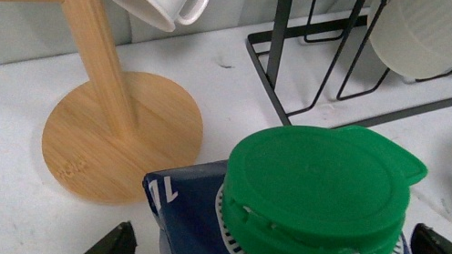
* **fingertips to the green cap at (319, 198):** 4.4 centimetres
